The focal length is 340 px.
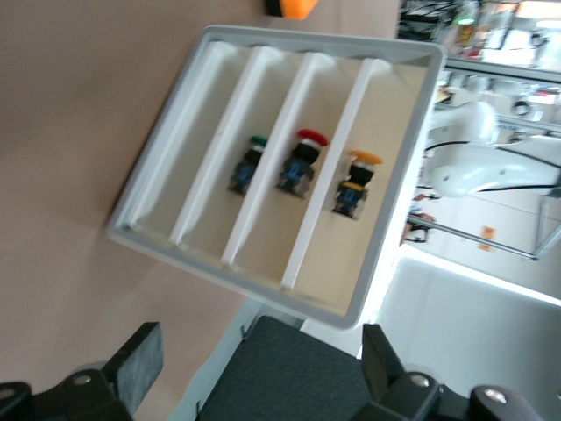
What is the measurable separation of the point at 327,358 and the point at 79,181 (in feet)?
2.95

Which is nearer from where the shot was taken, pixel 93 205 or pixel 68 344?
pixel 93 205

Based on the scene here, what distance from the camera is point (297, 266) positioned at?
0.31 m

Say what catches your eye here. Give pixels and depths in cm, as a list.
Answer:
- green-capped button (248, 162): 43.4 cm
- red-capped button (301, 162): 39.6 cm

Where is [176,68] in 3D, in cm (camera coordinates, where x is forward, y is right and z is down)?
(40.7, -12.9, -17.5)

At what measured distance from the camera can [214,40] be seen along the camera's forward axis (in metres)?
0.43

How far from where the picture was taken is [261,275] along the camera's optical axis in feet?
1.09

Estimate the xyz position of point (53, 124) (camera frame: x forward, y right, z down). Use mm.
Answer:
(303, -207, -81)

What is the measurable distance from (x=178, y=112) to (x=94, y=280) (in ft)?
0.73

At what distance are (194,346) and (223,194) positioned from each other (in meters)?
0.38

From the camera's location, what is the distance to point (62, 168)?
0.32 meters

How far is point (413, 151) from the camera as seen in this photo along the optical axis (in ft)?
1.00

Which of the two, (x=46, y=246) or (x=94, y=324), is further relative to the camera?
(x=94, y=324)

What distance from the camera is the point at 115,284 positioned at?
0.43m

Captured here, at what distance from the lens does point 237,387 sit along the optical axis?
0.99 meters

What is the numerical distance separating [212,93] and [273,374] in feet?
2.79

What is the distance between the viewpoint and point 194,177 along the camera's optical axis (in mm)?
422

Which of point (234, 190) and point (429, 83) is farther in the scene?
point (234, 190)
